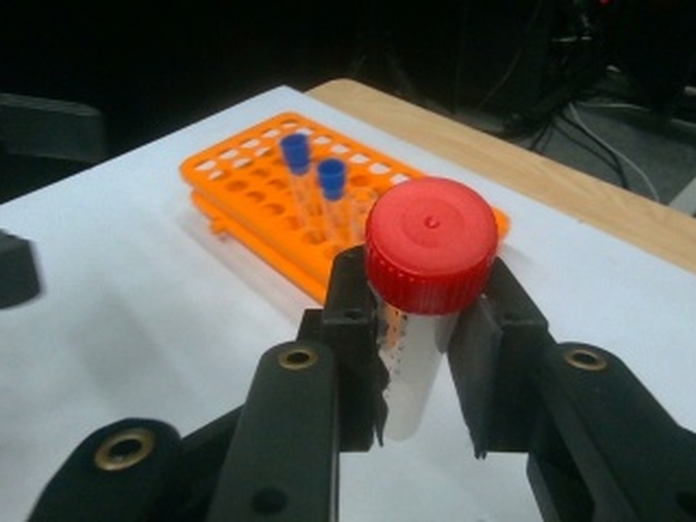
Suppose you list the objects from nearest to farthest relative to the camera. Is the red cap at (429, 233) listed earlier than the blue-capped test tube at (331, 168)?
Answer: Yes.
Under the rule 'ignore the red cap at (429, 233) unless it is the nearer of it and the blue-capped test tube to the lens', is the red cap at (429, 233) ignored?
Answer: No.
